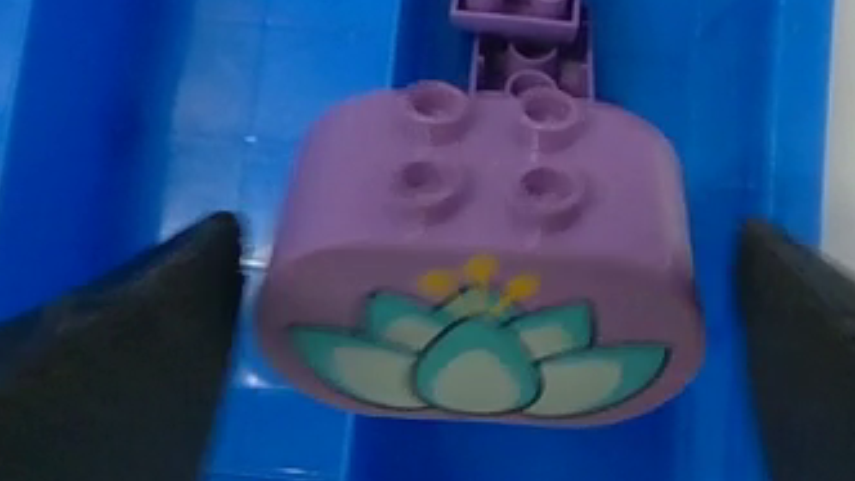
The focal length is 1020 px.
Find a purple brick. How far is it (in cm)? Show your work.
Position in the image: (480, 261)
Opposite edges: (277, 241), (691, 264)
Apparent span = √((691 - 277)² + (264 - 241)²) = 415 px
Real span ≈ 5.1 cm
Depth = focal length · real span / apparent span = 1020 · 5.1 / 415 = 12.5 cm
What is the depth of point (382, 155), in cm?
12.8
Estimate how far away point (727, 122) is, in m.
0.24
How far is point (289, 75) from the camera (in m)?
0.28
